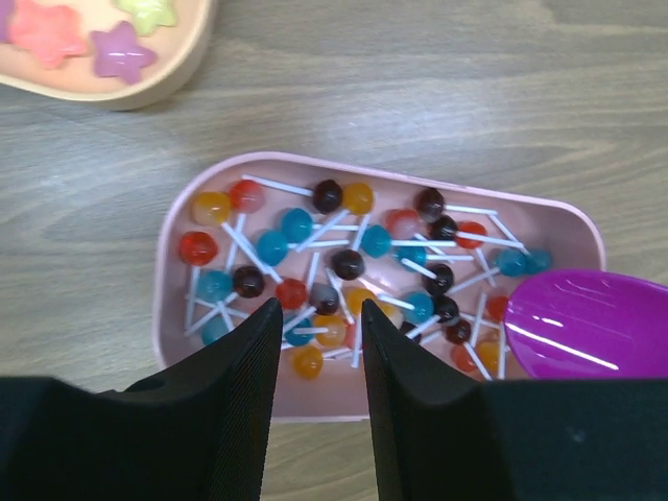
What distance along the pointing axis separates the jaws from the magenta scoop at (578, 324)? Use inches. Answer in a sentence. In the gripper's forward direction, the gap from the tips to the magenta scoop at (578, 324) measures 0.2 inches.
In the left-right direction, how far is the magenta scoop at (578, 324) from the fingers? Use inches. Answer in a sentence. Relative to the jaws, the side-to-side position of the magenta scoop at (578, 324) is 4.2 inches right.
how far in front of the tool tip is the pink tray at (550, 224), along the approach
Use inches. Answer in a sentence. Moving straight along its axis, the tool tip reaches the level of the pink tray at (550, 224) after 2.5 inches.
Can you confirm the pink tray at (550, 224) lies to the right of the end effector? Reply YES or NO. YES
